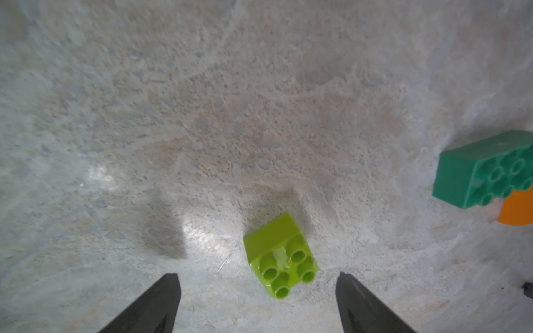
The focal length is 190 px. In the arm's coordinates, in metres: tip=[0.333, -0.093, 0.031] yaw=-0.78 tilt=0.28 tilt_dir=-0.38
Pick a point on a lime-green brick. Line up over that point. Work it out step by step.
Lime-green brick: pixel (282, 262)
Spot straight below the gripper: (251, 251)
Error right in the picture ≈ 0.012 m
Error up in the picture ≈ 0.006 m (measured parallel to the ground, though from here the point appears below the landing spot)
Picture right, in the arm's axes = (cos(yaw), sin(yaw)) = (cos(-0.78), sin(-0.78)) = (0.711, -0.703)
Picture up, in the arm's axes = (-sin(yaw), cos(yaw)) = (0.703, 0.711)
Move = error right · picture right + error up · picture up = 0.012 · (0.711, -0.703) + 0.006 · (0.703, 0.711) = (0.013, -0.004) m
Goal = tip + move = (0.333, -0.093) + (0.013, -0.004) = (0.346, -0.097) m
Length of the move = √(0.013² + (-0.004)²) = 0.014 m
Lined up before moving (within 0.02 m)? 0.014 < 0.02, so yes
